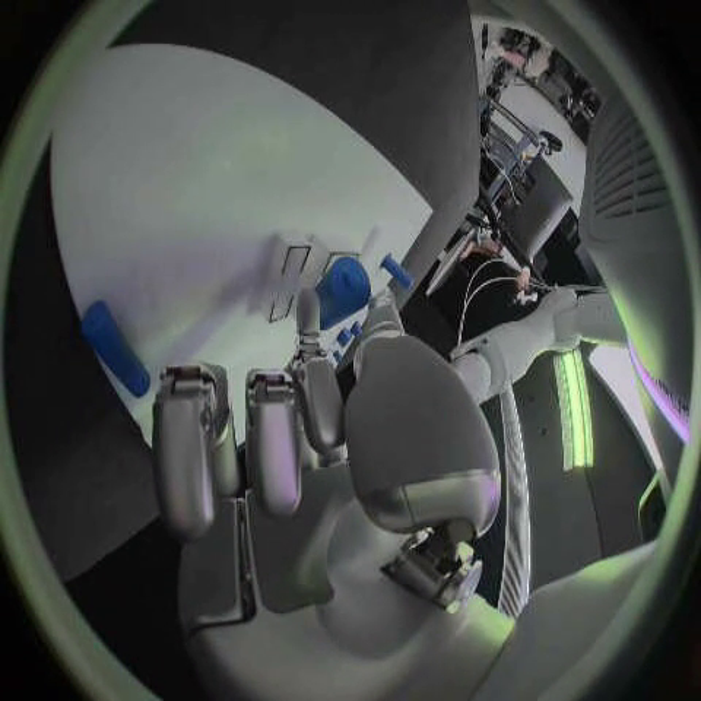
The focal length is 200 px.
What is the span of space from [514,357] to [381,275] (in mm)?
317

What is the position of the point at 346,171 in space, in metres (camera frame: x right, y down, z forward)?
(0.002, -0.095, 0.111)

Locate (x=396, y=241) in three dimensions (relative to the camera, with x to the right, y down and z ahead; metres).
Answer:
(0.071, -0.118, 0.248)

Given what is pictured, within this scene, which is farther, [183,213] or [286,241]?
[286,241]

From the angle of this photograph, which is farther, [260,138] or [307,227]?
[307,227]

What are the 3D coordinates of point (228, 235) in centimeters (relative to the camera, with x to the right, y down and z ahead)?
(-5.9, -4.6, 8.4)

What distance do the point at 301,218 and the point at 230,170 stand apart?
56mm

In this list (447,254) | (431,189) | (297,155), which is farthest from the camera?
(447,254)

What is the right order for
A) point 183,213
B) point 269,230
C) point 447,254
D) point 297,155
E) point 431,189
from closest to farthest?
point 183,213 < point 297,155 < point 269,230 < point 431,189 < point 447,254

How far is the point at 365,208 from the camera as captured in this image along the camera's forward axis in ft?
0.502

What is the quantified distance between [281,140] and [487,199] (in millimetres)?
844

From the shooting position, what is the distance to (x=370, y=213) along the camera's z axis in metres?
0.162

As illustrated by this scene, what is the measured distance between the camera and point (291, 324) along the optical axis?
193 millimetres

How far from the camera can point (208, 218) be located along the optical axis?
6.9 cm

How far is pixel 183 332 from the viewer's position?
9.4 centimetres

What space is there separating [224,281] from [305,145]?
7.5 cm

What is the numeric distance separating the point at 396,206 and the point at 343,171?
99mm

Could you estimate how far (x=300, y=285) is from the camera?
0.454 feet

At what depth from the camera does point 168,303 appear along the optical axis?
7.6 centimetres

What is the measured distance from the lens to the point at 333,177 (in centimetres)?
10.8

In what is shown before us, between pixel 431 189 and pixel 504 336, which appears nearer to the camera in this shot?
pixel 431 189

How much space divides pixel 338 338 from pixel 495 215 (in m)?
0.781

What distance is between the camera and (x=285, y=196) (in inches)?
3.71
